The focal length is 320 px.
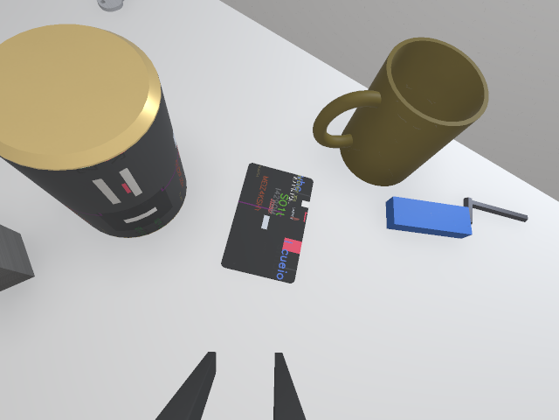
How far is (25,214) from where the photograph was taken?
8.48 inches

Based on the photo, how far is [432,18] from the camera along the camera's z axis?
1.789 ft

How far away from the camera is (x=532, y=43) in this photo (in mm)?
499

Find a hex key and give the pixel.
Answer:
[493,210]

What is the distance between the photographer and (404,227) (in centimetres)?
24.7

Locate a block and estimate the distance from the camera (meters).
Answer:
(428, 218), 0.249 meters

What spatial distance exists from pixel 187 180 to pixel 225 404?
0.505 ft

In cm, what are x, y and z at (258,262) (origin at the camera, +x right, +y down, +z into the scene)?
(-1.5, 3.8, 22.8)

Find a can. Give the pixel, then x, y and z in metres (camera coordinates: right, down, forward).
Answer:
(91,127), at (-0.075, -0.033, 0.126)

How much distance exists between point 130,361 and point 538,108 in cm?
72.7

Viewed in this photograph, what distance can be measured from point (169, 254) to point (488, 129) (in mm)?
694

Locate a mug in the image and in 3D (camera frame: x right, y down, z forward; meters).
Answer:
[394, 123], at (0.073, -0.055, 0.202)

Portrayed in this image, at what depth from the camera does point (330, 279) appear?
0.233 metres

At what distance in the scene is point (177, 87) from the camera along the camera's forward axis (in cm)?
26.9

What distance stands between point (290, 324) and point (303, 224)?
7.3cm

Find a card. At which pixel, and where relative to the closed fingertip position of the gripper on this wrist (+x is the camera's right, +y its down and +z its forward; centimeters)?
(268, 224), offset (0.5, -4.8, 11.6)

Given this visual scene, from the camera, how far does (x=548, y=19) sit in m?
0.467

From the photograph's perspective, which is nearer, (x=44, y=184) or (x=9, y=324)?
(x=44, y=184)

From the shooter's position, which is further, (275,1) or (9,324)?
(275,1)

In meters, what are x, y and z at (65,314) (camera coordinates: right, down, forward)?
(-0.134, 0.065, 0.199)

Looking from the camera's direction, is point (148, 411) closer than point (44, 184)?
No

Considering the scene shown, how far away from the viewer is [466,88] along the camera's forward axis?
0.217m
